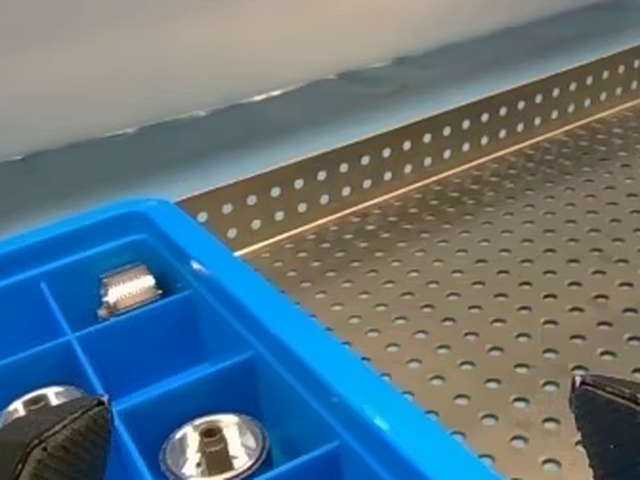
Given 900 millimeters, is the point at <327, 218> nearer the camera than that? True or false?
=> true
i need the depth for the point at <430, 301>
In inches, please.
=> 13.7 inches
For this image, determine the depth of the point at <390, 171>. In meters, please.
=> 0.460 meters
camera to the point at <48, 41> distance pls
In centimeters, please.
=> 51.8 centimeters
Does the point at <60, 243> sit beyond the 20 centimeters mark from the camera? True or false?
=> true
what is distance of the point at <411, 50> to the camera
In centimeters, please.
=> 66.9 centimeters
